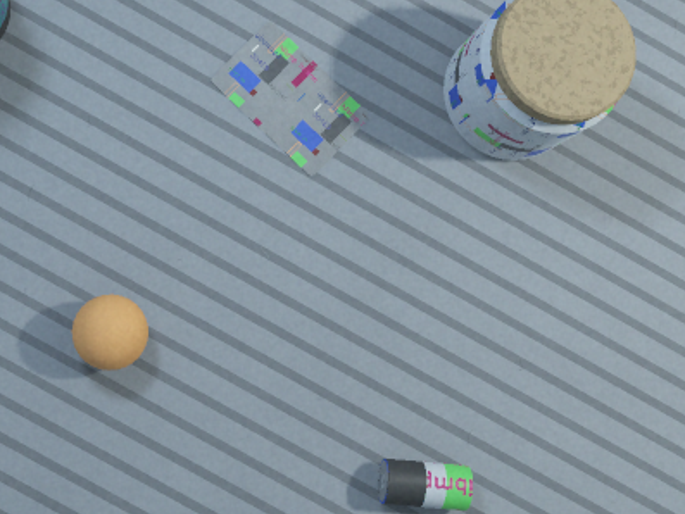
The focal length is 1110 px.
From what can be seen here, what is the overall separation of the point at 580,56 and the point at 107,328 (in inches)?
11.62

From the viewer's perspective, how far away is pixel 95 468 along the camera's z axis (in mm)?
629

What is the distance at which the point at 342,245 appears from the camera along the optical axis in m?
0.670

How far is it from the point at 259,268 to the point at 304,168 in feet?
0.220

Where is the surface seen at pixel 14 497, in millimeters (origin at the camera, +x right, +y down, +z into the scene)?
(-186, 137, 619)

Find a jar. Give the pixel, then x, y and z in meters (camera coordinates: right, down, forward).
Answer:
(540,69), at (0.106, -0.100, 0.599)

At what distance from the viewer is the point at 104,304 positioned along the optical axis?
1.982ft

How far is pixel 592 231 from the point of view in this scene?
0.701 metres

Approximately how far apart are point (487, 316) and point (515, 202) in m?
0.073

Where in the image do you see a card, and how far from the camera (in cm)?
(290, 99), 67.4 cm

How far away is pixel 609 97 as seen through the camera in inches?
23.81

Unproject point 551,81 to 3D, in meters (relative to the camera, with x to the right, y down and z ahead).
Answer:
(0.111, -0.094, 0.600)

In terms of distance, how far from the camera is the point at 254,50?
673mm

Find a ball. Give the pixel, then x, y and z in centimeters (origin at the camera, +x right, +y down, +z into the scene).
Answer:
(109, 332), at (-12.7, 4.1, 59.7)

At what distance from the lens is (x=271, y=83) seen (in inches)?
26.48

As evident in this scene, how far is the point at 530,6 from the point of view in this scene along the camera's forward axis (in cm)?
60.2
